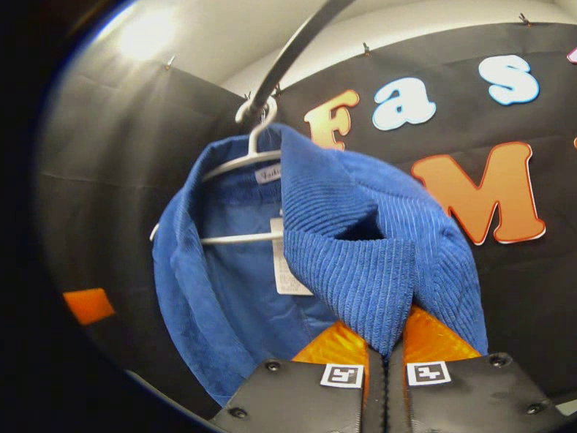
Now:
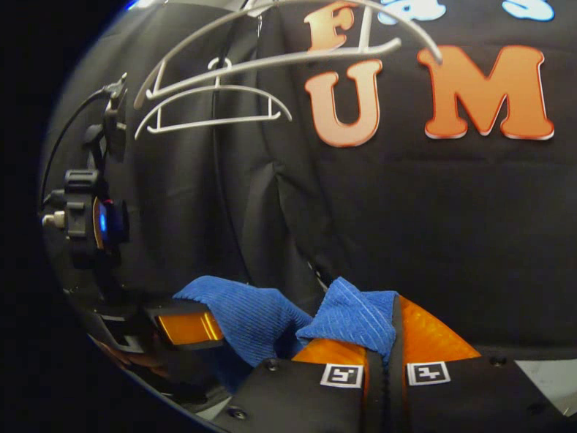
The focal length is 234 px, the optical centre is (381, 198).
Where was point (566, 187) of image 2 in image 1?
[562, 276]
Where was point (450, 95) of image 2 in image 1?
[445, 210]
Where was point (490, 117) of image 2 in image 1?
[483, 227]
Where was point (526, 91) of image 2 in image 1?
[516, 194]
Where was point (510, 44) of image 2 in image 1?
[498, 142]
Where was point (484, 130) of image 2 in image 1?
[478, 241]
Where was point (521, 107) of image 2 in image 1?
[512, 211]
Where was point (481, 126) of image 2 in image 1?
[475, 237]
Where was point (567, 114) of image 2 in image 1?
[557, 206]
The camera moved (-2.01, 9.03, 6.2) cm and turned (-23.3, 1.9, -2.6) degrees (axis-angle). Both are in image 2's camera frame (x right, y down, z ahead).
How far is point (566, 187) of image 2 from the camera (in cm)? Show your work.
In image 1: (562, 276)
Lens distortion: too large to triangulate
Depth ≈ 47.7 cm
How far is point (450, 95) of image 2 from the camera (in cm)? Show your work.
In image 1: (445, 210)
Lens distortion: too large to triangulate
Depth ≈ 54.2 cm
